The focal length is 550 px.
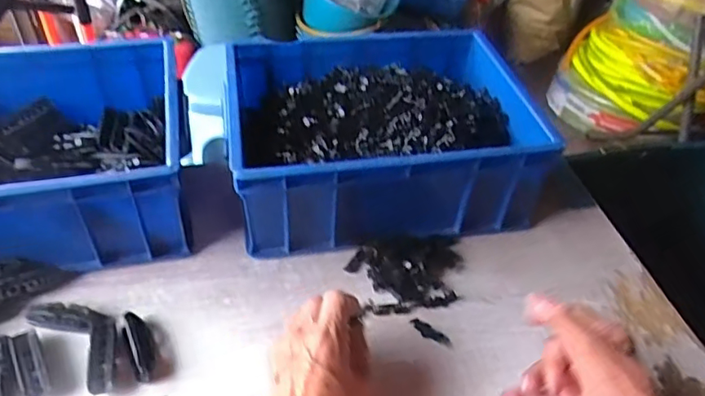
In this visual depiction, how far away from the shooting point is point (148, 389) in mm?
484

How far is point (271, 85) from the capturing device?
0.726m

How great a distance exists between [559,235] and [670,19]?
1.971 m

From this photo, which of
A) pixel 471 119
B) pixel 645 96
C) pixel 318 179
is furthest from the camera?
pixel 645 96

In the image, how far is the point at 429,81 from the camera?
2.186 feet

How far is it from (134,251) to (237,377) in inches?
7.04

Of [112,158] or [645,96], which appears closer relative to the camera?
[112,158]

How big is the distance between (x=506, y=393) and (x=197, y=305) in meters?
0.304

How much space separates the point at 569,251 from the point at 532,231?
1.83 inches

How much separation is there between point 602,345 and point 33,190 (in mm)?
494

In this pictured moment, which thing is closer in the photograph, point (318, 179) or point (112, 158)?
point (318, 179)

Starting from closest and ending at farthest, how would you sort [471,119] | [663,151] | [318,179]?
[318,179] < [471,119] < [663,151]

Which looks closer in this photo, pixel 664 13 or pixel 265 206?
pixel 265 206

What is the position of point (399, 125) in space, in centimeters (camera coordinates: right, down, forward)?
(5.4, -8.3, 62.9)

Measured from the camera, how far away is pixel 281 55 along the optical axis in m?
0.716

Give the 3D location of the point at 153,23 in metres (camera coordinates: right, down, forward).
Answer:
(-0.628, -0.553, 1.743)

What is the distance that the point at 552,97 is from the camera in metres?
2.410

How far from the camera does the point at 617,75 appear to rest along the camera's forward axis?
2246 millimetres

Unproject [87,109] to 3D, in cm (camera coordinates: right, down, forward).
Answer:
(-33.7, -11.3, 70.2)

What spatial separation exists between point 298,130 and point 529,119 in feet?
0.873

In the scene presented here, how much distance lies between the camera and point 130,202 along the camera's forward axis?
20.76 inches

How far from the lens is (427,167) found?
0.557 metres

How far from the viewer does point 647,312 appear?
0.568 metres
